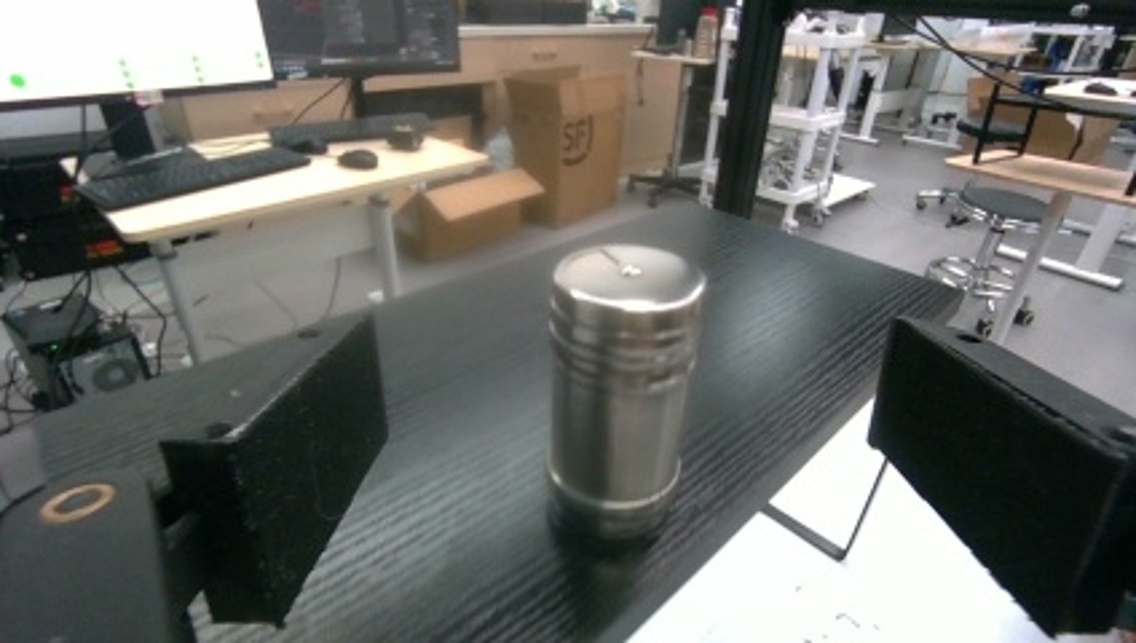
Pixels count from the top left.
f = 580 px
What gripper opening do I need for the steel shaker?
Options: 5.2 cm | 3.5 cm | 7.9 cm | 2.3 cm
3.5 cm

